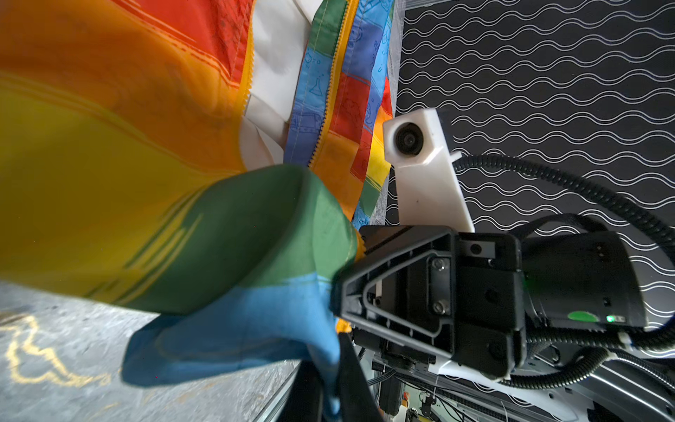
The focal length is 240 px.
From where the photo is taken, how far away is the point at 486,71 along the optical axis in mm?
613

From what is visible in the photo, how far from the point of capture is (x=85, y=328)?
0.106 m

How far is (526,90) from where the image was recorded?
577 mm

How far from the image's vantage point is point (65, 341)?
0.101 metres

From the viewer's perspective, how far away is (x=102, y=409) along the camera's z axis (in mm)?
116

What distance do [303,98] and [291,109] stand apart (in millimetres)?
13

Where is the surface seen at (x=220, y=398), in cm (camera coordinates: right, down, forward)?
(-8.9, 14.9, 18.8)

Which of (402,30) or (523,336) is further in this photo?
(402,30)

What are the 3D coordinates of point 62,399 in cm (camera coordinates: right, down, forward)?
(-11.7, 8.1, 10.2)

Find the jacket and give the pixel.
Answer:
[109,153]

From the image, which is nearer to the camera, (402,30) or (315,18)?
(315,18)

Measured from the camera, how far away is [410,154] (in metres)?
0.160

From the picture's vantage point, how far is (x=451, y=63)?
25.51 inches

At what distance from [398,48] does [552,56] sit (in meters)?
0.357

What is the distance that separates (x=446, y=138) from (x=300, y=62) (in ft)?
0.457

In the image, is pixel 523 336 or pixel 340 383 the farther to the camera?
pixel 523 336

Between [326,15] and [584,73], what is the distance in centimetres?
67.7

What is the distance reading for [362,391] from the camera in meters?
0.060
